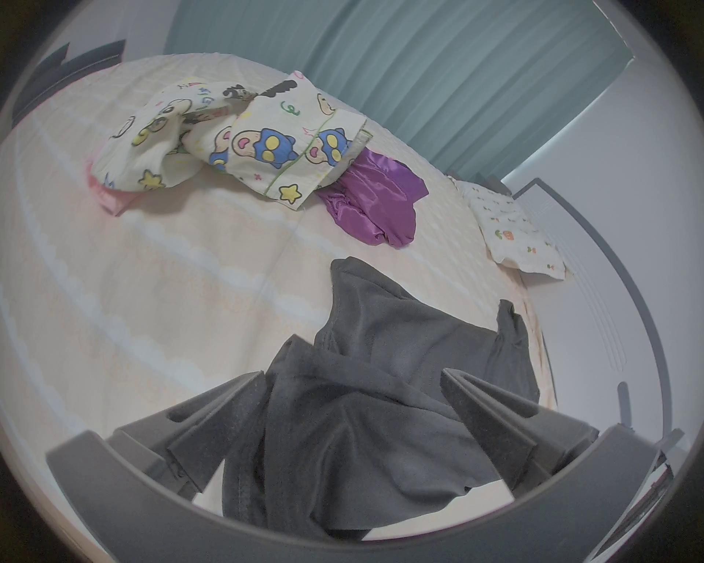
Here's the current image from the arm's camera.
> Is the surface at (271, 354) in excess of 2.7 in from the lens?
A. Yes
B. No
A
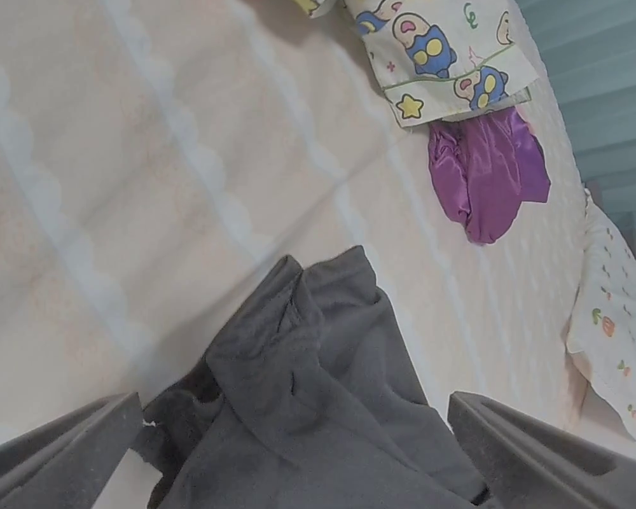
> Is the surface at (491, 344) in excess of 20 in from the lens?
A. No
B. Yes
A
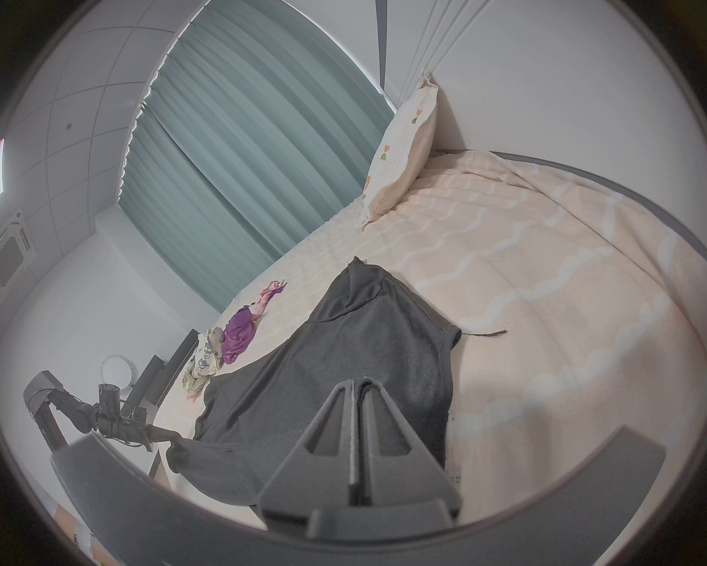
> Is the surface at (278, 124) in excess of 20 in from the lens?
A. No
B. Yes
B
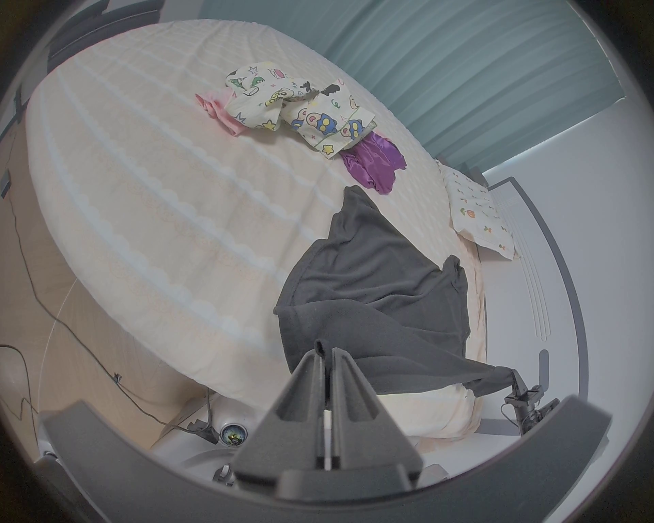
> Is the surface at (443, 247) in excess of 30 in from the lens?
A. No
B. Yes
A
